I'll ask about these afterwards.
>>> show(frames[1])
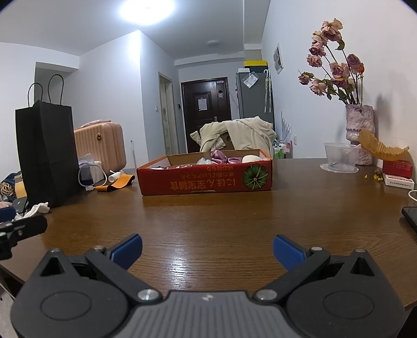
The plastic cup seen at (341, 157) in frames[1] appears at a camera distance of 1.8 ft.
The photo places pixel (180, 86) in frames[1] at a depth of 15.7 ft.
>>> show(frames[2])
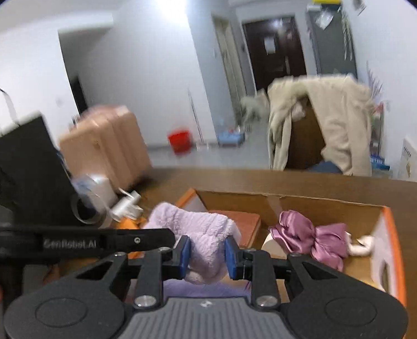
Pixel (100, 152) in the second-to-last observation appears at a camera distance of 2.5 ft.
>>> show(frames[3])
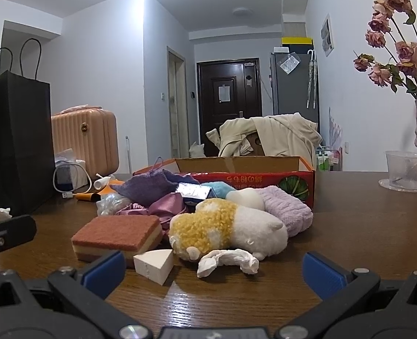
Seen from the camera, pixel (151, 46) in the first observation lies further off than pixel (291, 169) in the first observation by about 8.2 ft.
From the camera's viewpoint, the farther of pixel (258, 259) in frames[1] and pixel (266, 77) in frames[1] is pixel (266, 77) in frames[1].
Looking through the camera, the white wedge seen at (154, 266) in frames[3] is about 0.8 ft away.
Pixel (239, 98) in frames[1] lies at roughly 10.3 ft from the camera.
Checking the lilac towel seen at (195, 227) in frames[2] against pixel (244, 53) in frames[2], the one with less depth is the lilac towel seen at (195, 227) in frames[2].
